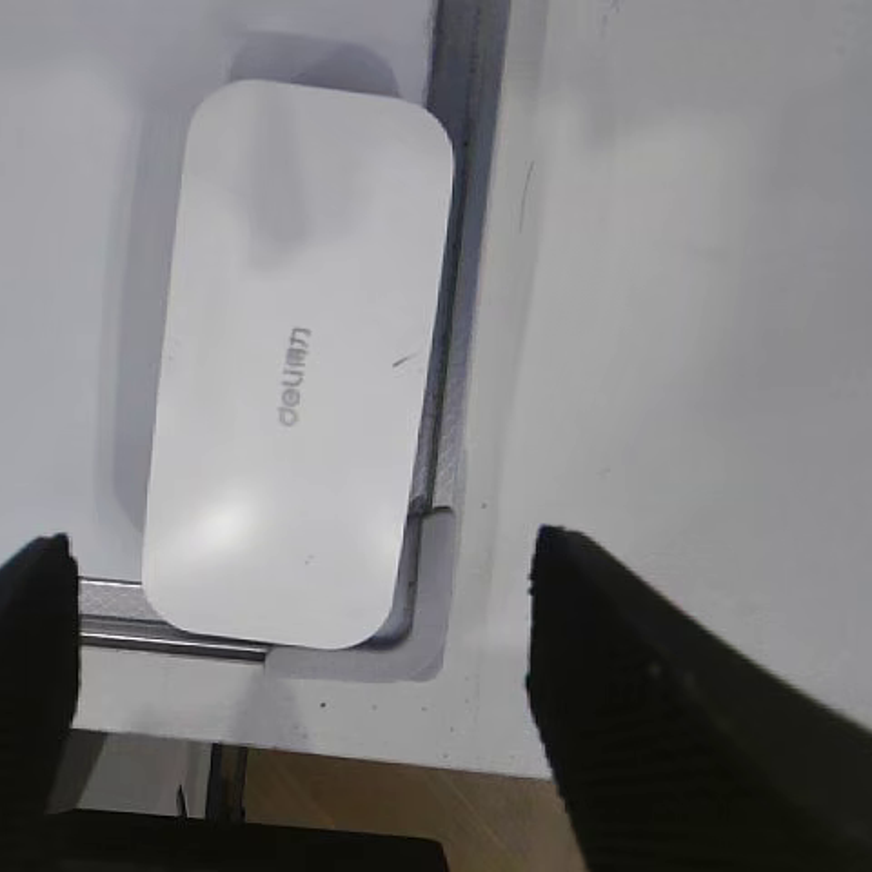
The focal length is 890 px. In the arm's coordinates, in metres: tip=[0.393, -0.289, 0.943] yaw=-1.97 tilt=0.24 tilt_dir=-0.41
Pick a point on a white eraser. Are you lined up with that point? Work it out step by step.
White eraser: pixel (297, 384)
Going straight down, the gripper lands at: (292, 442)
Offset right in the picture ≈ 0.001 m
Offset up in the picture ≈ 0.013 m
Picture right, in the arm's axes = (cos(yaw), sin(yaw)) = (cos(-1.97), sin(-1.97)) = (-0.389, -0.921)
Picture up, in the arm's axes = (-sin(yaw), cos(yaw)) = (0.921, -0.389)
Move = offset right × picture right + offset up × picture up = 0.001 × (-0.389, -0.921) + 0.013 × (0.921, -0.389) = (0.012, -0.006) m
New position = tip + move = (0.393, -0.289) + (0.012, -0.006) = (0.405, -0.295) m
Length of the move = √(0.012² + (-0.006)²) = 0.013 m
Lined up (within 0.02 m)? 0.013 < 0.02, so yes
